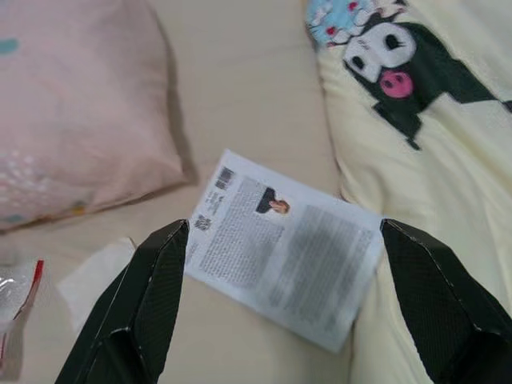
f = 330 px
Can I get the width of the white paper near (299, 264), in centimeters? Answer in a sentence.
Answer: The span of the white paper near (299, 264) from edge to edge is 19.5 cm.
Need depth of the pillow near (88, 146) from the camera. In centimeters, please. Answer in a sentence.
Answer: The distance between the lens and the pillow near (88, 146) is 33.5 cm.
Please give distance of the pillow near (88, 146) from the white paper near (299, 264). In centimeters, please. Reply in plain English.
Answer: Straight-line distance, the pillow near (88, 146) to the white paper near (299, 264): 24.7 cm.
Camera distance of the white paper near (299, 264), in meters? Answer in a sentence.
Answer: The range from the camera to the white paper near (299, 264) is 0.337 m.
